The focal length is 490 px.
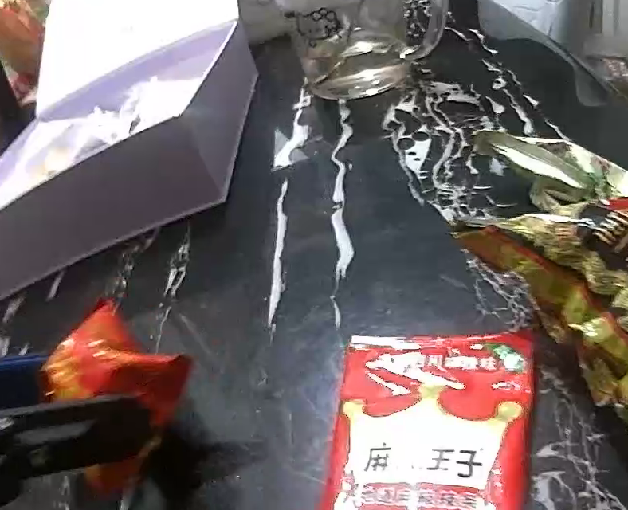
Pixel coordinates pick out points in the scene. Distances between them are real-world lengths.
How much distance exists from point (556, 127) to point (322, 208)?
0.14 meters

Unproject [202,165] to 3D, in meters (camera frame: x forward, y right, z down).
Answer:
(0.254, -0.059, -0.049)

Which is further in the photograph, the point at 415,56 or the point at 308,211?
the point at 415,56

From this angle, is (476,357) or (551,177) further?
(551,177)

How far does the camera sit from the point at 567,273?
4.59 inches

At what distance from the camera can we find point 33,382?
6.15 inches

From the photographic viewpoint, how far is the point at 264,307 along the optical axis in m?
0.20

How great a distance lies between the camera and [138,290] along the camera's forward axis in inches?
9.29

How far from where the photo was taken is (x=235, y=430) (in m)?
0.15

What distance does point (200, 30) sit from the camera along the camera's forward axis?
1.341 feet

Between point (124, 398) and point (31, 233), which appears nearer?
point (124, 398)

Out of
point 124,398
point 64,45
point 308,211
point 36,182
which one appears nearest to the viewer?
point 124,398

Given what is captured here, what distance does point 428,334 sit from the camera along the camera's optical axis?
16.0 cm

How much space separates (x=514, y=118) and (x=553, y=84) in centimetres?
6.0

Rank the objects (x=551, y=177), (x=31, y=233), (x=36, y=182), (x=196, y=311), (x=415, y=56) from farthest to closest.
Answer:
1. (x=36, y=182)
2. (x=415, y=56)
3. (x=31, y=233)
4. (x=196, y=311)
5. (x=551, y=177)

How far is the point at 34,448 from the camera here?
0.10m

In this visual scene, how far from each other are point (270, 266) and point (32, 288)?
183 mm

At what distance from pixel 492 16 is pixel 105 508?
50.2cm

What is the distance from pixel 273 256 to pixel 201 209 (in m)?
0.07

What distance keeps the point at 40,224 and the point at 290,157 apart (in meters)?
0.15

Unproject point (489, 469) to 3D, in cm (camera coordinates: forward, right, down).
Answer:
(10.9, 4.4, 5.3)

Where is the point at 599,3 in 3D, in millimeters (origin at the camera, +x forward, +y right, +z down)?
(1604, 1069, -1134)

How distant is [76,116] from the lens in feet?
1.45
